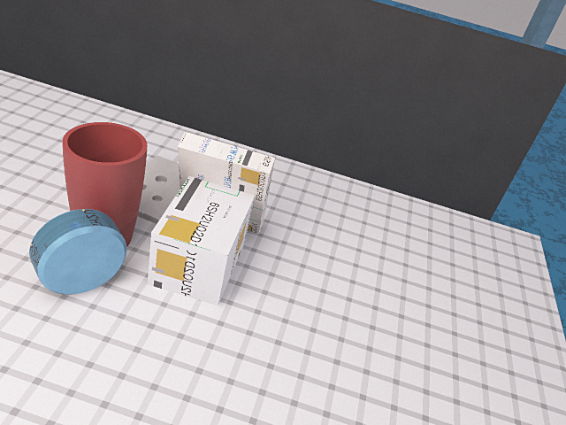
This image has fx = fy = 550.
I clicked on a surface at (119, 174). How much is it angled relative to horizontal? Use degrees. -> 89
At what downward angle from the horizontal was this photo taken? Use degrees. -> 36
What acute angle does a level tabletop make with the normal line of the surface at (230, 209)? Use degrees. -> 90
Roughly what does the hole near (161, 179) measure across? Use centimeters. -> 1.6
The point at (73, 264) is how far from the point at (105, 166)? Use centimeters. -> 9.7
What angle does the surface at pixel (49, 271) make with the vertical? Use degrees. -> 0
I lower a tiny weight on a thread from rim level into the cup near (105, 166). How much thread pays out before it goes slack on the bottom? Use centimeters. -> 12.1
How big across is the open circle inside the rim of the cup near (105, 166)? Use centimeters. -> 7.1
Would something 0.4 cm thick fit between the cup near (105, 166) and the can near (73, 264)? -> yes
